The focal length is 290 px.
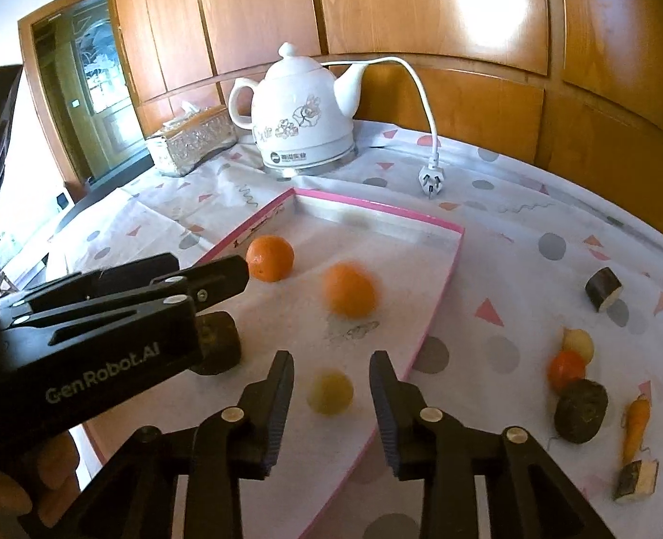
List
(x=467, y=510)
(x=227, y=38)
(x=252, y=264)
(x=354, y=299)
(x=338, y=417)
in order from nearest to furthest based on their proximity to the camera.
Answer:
(x=467, y=510), (x=338, y=417), (x=354, y=299), (x=252, y=264), (x=227, y=38)

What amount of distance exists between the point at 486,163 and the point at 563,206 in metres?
0.122

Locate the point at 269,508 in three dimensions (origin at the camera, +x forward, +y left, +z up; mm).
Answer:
(118, 34, -130)

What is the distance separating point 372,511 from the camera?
115 millimetres

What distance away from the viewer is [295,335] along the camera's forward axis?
0.668ft

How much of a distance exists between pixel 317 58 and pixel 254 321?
49.1cm

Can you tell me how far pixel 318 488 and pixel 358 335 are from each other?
105 mm

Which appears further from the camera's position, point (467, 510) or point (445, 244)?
point (445, 244)

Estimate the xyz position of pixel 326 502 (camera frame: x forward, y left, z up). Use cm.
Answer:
(11.4, 0.2, -11.7)

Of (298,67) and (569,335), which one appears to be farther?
(298,67)

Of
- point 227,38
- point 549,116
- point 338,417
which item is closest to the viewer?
point 338,417

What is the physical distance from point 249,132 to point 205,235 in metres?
0.394

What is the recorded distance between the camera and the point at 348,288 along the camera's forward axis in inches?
7.41

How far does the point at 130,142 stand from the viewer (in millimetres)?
3035

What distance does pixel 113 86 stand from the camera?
2.508m

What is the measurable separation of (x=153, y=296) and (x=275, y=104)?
0.345 meters

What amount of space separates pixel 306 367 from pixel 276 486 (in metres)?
0.080

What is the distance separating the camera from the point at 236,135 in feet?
1.908

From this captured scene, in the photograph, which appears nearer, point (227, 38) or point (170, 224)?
point (170, 224)

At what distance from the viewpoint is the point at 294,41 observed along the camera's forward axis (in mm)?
440

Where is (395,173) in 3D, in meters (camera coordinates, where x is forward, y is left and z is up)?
(0.373, -0.086, 0.130)

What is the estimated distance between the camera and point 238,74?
0.583 m

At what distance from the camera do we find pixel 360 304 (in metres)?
0.192
